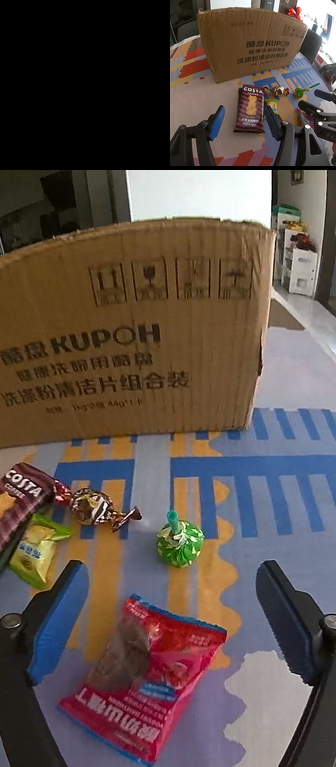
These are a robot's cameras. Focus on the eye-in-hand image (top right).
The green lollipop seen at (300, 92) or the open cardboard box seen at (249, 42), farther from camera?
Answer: the green lollipop
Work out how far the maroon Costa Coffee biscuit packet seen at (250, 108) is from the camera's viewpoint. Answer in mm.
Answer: 132 millimeters
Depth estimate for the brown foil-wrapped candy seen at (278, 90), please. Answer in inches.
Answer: 6.4 inches
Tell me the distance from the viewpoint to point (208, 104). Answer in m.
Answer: 0.143 meters
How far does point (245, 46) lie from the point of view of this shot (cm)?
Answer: 12.5 centimeters
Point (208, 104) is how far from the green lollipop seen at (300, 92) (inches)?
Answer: 8.0 inches
